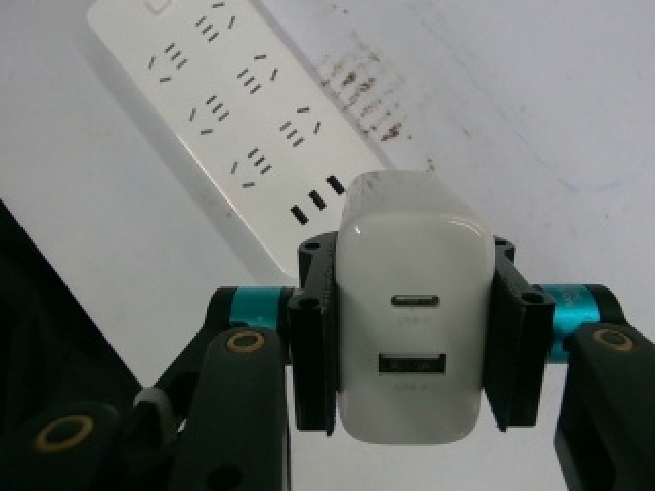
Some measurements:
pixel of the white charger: x=414, y=338
